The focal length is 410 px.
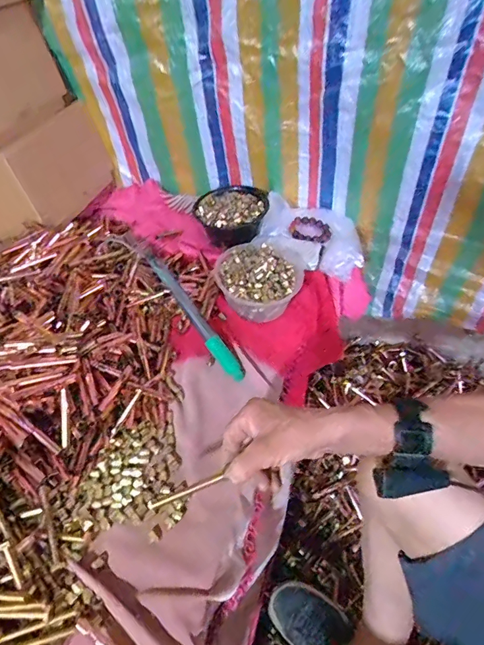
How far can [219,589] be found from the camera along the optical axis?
0.507 m

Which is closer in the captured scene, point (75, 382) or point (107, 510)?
point (107, 510)

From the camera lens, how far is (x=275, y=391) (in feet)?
2.233

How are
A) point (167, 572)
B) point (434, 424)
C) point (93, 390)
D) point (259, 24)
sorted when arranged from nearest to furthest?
point (434, 424), point (167, 572), point (93, 390), point (259, 24)

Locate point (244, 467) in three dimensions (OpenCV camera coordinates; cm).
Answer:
(0.2, 15.0, 42.7)

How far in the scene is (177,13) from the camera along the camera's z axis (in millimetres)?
736

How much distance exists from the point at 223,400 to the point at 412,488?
30.7cm

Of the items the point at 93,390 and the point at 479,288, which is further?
the point at 479,288

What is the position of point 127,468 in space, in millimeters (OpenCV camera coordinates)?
(-162, 206, 583)

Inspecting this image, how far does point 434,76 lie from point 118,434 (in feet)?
2.442

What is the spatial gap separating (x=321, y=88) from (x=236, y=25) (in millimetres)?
183

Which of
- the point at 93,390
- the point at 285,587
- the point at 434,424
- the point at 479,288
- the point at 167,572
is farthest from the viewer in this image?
the point at 479,288

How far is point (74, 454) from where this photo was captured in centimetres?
57.6

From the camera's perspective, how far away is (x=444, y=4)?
1.941 ft

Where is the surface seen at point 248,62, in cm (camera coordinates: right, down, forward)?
(1.3, -48.1, 76.3)

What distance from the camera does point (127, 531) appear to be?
0.526m

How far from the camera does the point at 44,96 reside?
937mm

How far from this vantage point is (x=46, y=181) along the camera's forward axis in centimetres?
105.8

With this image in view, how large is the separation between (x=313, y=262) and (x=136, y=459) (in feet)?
1.618

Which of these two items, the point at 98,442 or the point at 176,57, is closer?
the point at 98,442

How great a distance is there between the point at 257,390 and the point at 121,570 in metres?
0.299

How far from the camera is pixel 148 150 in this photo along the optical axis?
0.984 metres

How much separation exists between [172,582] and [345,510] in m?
0.470
